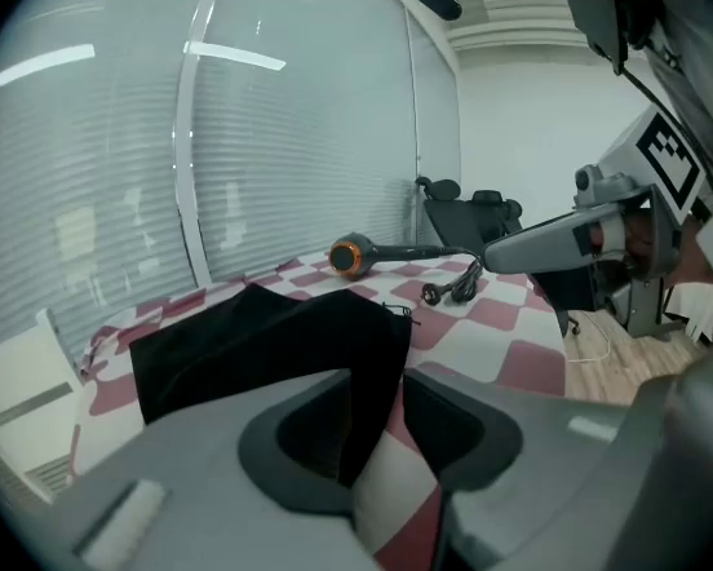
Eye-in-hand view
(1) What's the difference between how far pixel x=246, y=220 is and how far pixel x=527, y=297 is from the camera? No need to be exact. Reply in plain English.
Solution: The camera's distance to pixel x=246, y=220 is greater than its distance to pixel x=527, y=297 by 19 cm.
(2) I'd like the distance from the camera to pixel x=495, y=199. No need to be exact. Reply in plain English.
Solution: Measured from the camera, pixel x=495, y=199 is 156 cm away.
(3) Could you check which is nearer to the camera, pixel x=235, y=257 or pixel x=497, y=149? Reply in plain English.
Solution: The nearer to the camera, of pixel x=235, y=257 and pixel x=497, y=149, is pixel x=235, y=257.
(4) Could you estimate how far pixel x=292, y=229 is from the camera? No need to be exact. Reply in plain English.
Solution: Pixel x=292, y=229 sits 56 cm from the camera.
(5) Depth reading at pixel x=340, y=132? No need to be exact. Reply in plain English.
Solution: The camera sees pixel x=340, y=132 at a depth of 58 cm.
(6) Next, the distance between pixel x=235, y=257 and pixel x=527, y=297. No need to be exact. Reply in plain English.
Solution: The direct distance between pixel x=235, y=257 and pixel x=527, y=297 works out to 64 cm.
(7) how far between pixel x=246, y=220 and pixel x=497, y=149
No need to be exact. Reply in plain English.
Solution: Pixel x=497, y=149 lies at a distance from pixel x=246, y=220 of about 224 cm.
